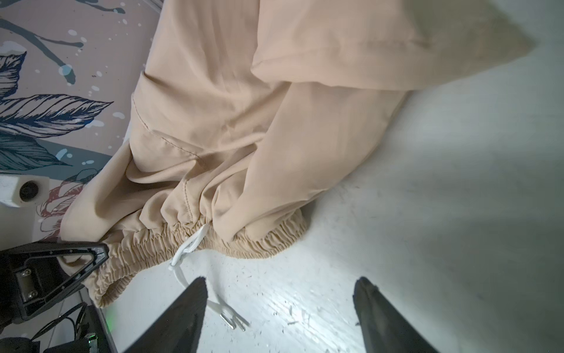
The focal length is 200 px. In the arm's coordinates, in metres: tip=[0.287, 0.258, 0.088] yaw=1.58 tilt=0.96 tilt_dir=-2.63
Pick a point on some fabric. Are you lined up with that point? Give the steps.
Fabric: pixel (275, 86)
Where the gripper would land if lowered vertically: (334, 271)
Offset right in the image ≈ -0.019 m
Offset up in the image ≈ 0.136 m
Image right, in the arm's axes = (cos(yaw), sin(yaw)) = (cos(1.58), sin(1.58)) = (-0.009, 1.000)
Image up, in the arm's axes = (-sin(yaw), cos(yaw)) = (-1.000, -0.009)
Move = offset right × image right + offset up × image up = -0.019 × (-0.009, 1.000) + 0.136 × (-1.000, -0.009) = (-0.136, -0.020) m
Target = tip + move = (0.287, 0.258) + (-0.136, -0.020) = (0.151, 0.238) m
Distance to move = √((-0.136)² + (-0.020)²) = 0.137 m
Lined up (within 0.02 m)? 0.137 ≥ 0.02, so no
